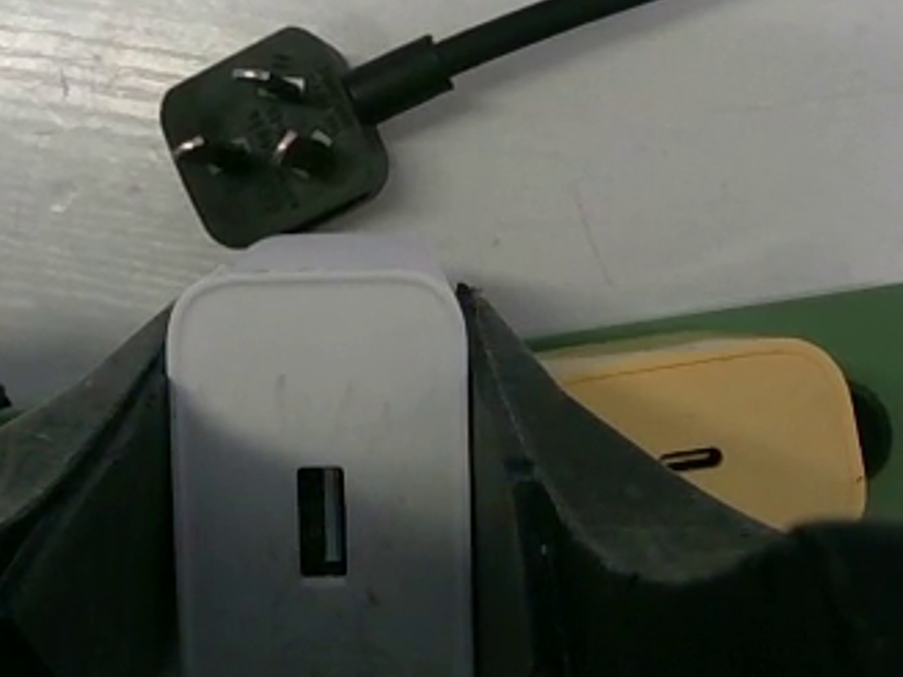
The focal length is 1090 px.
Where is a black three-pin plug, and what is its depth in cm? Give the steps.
Position in the image: (271, 130)
Opposite edges: (186, 183), (435, 59)
Apparent size = √((435 - 186)² + (183 - 59)²) = 278 px
Actual size ≈ 5.1 cm
Depth = focal length × actual size / apparent size = 1090 × 5.1 / 278 = 20.0 cm
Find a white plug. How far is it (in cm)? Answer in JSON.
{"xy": [320, 356], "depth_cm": 11.7}
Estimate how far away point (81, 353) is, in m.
0.215
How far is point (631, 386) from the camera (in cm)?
16.1
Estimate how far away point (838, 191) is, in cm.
20.5
